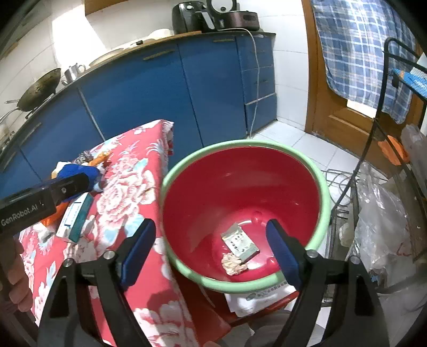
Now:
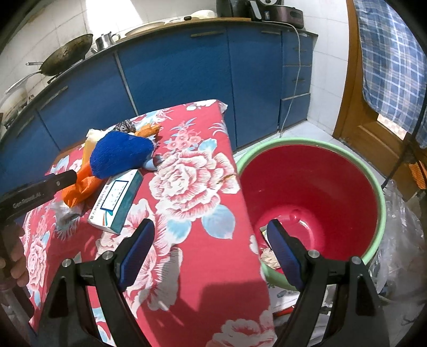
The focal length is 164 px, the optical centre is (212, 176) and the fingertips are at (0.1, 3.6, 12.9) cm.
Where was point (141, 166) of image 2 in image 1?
[92, 189]
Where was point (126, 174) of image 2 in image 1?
[80, 197]
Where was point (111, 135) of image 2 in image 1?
[66, 168]
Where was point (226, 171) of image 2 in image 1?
[148, 185]
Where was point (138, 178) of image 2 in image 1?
[90, 199]
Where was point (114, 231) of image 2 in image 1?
[72, 241]
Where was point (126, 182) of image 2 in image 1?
[80, 203]
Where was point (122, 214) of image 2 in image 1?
[77, 227]
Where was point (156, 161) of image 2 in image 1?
[103, 183]
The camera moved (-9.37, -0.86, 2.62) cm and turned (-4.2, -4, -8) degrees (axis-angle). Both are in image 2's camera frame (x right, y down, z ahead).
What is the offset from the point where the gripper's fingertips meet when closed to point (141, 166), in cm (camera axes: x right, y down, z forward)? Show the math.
Same point in image 1: (92, 189)
Lens distortion: too large to triangulate
Depth by eye: about 21.9 cm
Right of the camera: about -10.1 cm
Down from the camera: about -1.4 cm
Offset = (right, down, depth) - fingertips = (-10.1, -1.4, 21.9) - (0.1, 3.6, 12.9) = (-10.2, -5.0, 9.0) cm
Between the fingers? no
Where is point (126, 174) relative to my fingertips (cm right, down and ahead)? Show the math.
Same point in image 1: (80, 197)
Lens distortion: too large to triangulate
Depth by eye: about 20.2 cm
Right of the camera: about -11.7 cm
Down from the camera: about -0.2 cm
Offset = (right, down, depth) - fingertips = (-11.7, -0.2, 20.2) - (0.1, 3.6, 12.9) = (-11.8, -3.8, 7.3) cm
Between the fingers? no
